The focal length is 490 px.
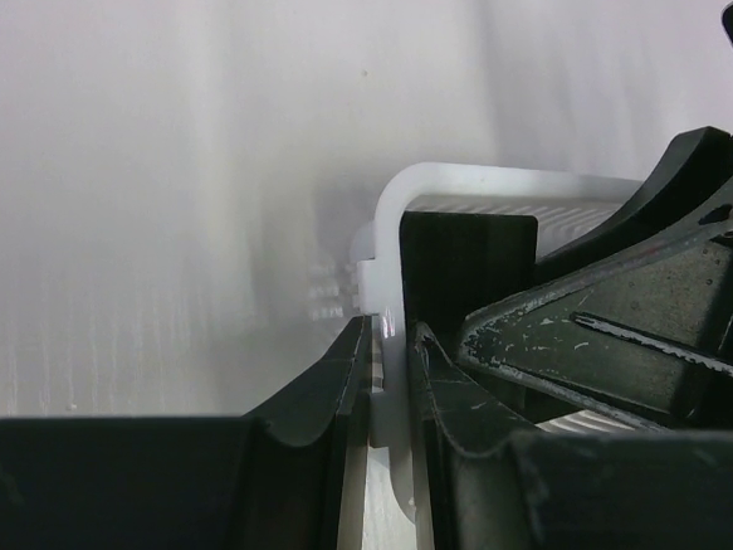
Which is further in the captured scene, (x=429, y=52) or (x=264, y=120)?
(x=429, y=52)

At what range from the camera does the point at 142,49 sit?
150 millimetres

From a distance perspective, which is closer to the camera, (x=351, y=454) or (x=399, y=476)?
(x=351, y=454)

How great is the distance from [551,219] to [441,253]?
54 mm

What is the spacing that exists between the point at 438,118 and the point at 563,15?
111 mm

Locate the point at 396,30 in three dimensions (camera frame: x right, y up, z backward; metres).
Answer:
(0.012, 0.098, -0.195)

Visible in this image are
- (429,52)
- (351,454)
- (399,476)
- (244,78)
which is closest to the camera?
(351,454)

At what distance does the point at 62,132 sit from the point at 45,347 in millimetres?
59

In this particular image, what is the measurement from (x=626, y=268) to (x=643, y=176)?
160 millimetres

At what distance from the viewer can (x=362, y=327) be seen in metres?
0.133

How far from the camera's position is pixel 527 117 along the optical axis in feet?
0.739

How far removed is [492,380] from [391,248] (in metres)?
0.052

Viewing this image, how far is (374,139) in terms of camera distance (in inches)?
7.28

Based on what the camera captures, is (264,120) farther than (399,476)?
Yes

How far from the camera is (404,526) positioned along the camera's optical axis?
0.173 meters

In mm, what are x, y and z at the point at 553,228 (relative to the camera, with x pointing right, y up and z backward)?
(78, 19, -201)

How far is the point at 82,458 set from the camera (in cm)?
3.3

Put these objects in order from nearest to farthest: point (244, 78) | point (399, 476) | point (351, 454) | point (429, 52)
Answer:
point (351, 454) < point (399, 476) < point (244, 78) < point (429, 52)

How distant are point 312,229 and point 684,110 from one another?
26.4 centimetres

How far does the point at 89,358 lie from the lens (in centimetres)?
13.5

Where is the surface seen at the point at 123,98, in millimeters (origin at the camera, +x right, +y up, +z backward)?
(-71, 52, -146)

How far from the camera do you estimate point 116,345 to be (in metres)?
0.138

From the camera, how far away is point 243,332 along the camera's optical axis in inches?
6.07
